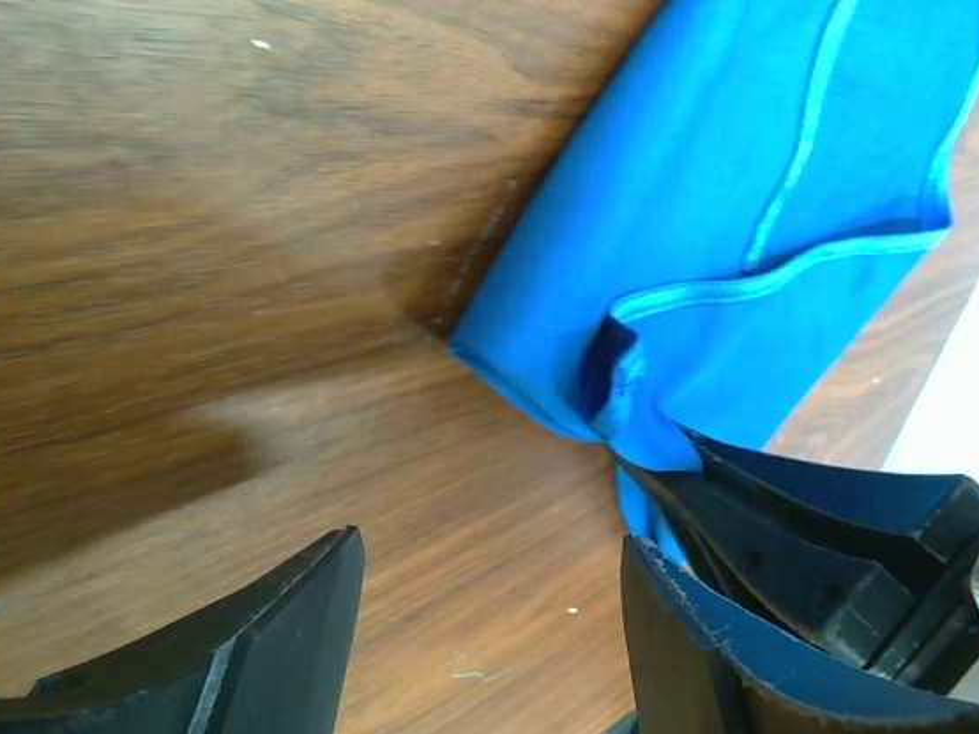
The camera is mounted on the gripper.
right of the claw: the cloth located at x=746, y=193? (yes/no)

yes

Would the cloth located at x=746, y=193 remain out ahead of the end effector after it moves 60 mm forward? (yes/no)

yes

